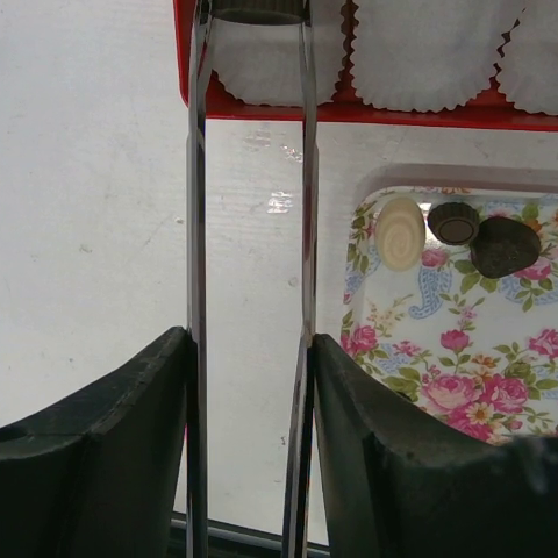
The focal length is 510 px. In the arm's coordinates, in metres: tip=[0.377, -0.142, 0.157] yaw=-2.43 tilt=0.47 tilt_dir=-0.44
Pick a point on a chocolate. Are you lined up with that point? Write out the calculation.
Chocolate: at (505, 249)
Spot straight below the gripper: (315, 202)
Offset right in the image ≈ 0.097 m
Offset up in the image ≈ -0.011 m
Image right, in the arm's axes = (cos(yaw), sin(yaw)) = (cos(-2.43), sin(-2.43)) = (-0.757, -0.653)
Image up, in the arm's axes = (-sin(yaw), cos(yaw)) = (0.653, -0.757)
Move = offset right × image right + offset up × image up = 0.097 × (-0.757, -0.653) + (-0.011) × (0.653, -0.757) = (-0.081, -0.055) m
New position = tip + move = (0.377, -0.142) + (-0.081, -0.055) = (0.296, -0.197) m
Length of the move = √((-0.081)² + (-0.055)²) = 0.098 m
Lined up (within 0.02 m)? 0.098 ≥ 0.02, so no
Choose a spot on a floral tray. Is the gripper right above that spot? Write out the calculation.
Floral tray: at (481, 345)
Spot straight below the gripper: (315, 202)
Offset right in the image ≈ 0.101 m
Offset up in the image ≈ -0.078 m
Image right, in the arm's axes = (cos(yaw), sin(yaw)) = (cos(-2.43), sin(-2.43)) = (-0.757, -0.653)
Image up, in the arm's axes = (-sin(yaw), cos(yaw)) = (0.653, -0.757)
Move = offset right × image right + offset up × image up = 0.101 × (-0.757, -0.653) + (-0.078) × (0.653, -0.757) = (-0.127, -0.007) m
New position = tip + move = (0.377, -0.142) + (-0.127, -0.007) = (0.250, -0.149) m
Length of the move = √((-0.127)² + (-0.007)²) = 0.127 m
Lined up (within 0.02 m)? 0.127 ≥ 0.02, so no
